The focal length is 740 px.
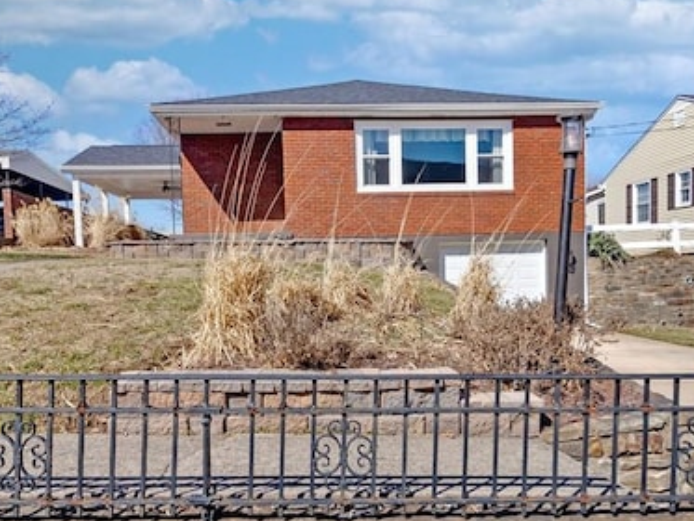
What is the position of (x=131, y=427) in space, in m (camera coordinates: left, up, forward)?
(1.32, -1.02, 4.51)

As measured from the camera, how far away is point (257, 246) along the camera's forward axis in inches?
249

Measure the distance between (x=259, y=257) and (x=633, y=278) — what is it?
13.4 meters

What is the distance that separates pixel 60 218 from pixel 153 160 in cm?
280

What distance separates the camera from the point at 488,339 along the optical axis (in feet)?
16.4

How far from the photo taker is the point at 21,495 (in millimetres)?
2885

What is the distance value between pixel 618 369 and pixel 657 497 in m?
4.63

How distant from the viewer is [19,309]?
21.6 ft

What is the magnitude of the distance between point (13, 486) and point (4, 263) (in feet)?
31.3

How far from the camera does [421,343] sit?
17.8 feet

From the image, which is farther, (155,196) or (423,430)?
(155,196)

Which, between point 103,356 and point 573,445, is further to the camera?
point 103,356

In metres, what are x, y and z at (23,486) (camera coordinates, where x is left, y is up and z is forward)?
(1.35, -0.94, 3.05)

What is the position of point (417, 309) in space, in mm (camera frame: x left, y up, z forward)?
(-612, -428, 6345)

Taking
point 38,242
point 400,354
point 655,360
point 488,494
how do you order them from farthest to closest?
1. point 38,242
2. point 655,360
3. point 400,354
4. point 488,494

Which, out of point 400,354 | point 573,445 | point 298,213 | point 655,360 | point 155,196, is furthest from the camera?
point 155,196

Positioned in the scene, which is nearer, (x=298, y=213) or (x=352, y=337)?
(x=352, y=337)

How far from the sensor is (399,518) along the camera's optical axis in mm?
2807

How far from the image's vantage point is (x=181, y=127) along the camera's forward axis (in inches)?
609

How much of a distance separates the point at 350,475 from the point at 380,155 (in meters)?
11.7

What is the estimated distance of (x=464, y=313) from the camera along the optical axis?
5829 mm

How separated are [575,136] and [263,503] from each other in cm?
462

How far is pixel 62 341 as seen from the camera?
18.5ft
